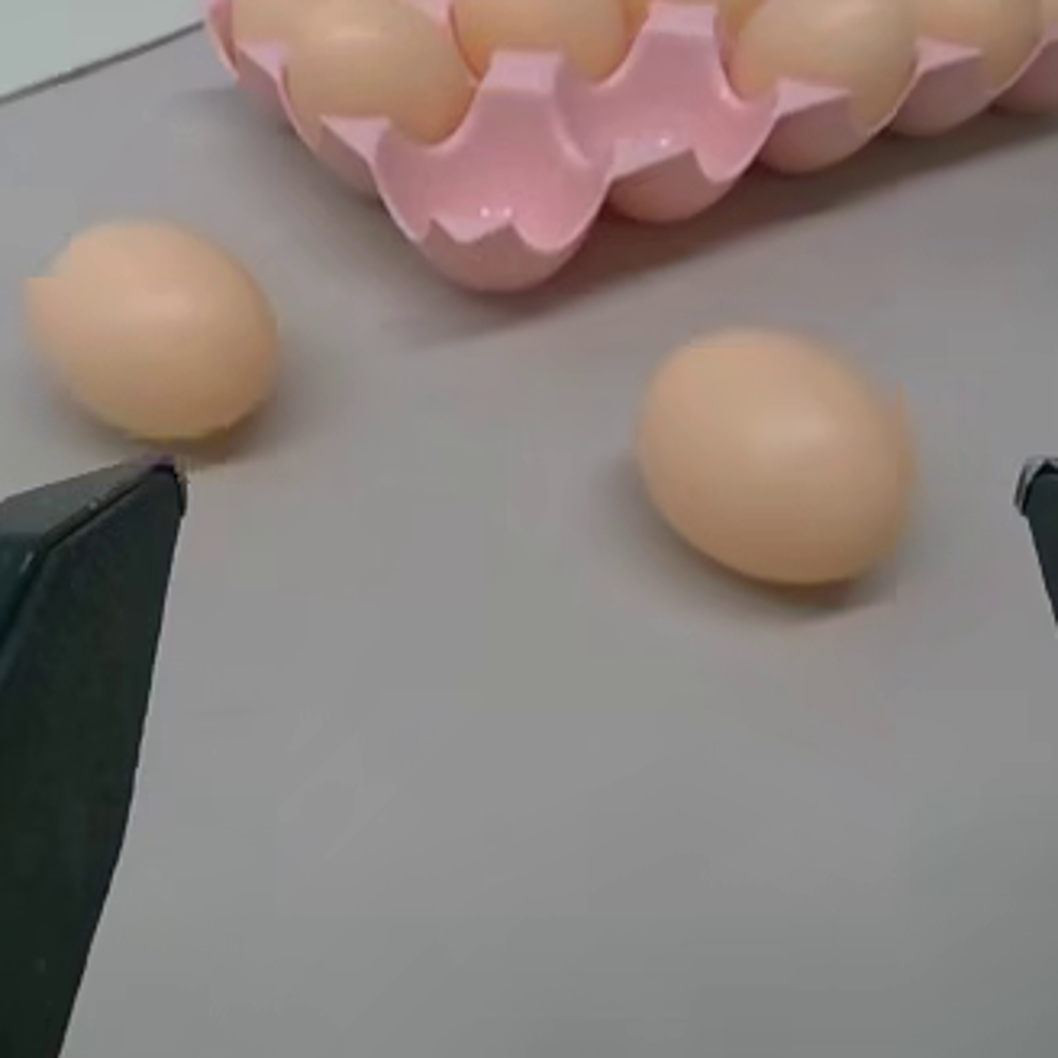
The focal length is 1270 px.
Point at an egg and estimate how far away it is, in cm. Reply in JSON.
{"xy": [775, 456], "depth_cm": 20.0}
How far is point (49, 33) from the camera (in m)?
0.374
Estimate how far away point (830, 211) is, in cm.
31.2
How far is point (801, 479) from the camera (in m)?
0.200
